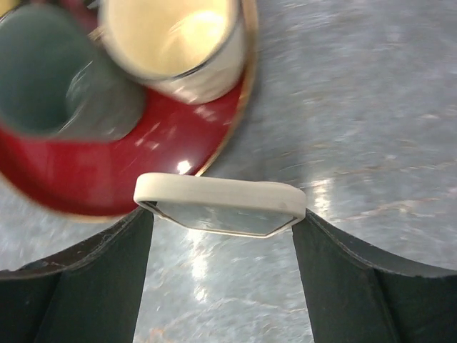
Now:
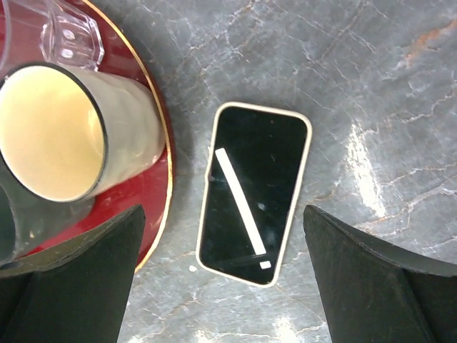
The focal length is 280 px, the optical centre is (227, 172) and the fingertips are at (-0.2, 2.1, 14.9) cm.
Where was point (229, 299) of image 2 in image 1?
[247, 259]
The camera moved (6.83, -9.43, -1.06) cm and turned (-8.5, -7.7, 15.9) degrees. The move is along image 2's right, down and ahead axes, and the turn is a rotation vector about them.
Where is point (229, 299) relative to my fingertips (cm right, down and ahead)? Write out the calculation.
Match in image 1: (247, 259)
Lens distortion: small
Without the rotation = (247, 259) rotated by (8.5, 7.7, -15.9) degrees = (301, 203)
Parallax in y = 203 - 299 = -96 px
Pixels from centre = 203 - 172 = 31 px
Depth = (focal length × move down - pixels from centre × move ahead) / parallax = (280 × (-9.43) - 31 × (-1.06)) / (-96) = (-2640.4 - (-32.86)) / (-96) = -2607.54 / (-96) = 27.2 cm
Right of the camera = (x - centre x) × depth / focal length = (229 - 227) × 27.2 / 280 = 0.2 cm
Down from the camera = (y - centre y) × depth / focal length = (299 - 172) × 27.2 / 280 = 12.3 cm
Offset = (right, down, depth) - fingertips = (0.2, 12.3, 27.2) - (-0.2, 2.1, 14.9) = (0.4, 10.2, 12.3) cm
Between the fingers? no
